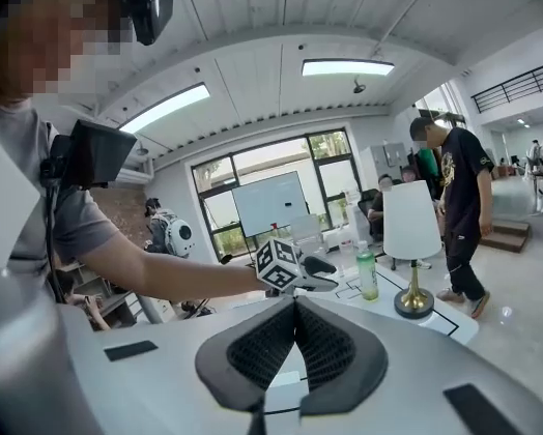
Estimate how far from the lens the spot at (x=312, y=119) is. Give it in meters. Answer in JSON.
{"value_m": 2.74}

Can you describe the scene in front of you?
You are in a bright, white-walled indoor space with ceiling lights and large windows, with a whiteboard in front of them. A person on the left reaches an arm across the view toward a cube with black-and-white markers, near a table holding a bottle and a lamp. Another person in dark clothes stands on the right, and others are in the background.

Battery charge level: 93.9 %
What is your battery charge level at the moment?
My battery charge level is 93.9 %.

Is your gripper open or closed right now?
Closed or nearly closed, with the tips together

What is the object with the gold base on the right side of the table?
A white-shaded table lamp

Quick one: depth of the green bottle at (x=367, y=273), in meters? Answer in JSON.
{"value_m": 0.44}

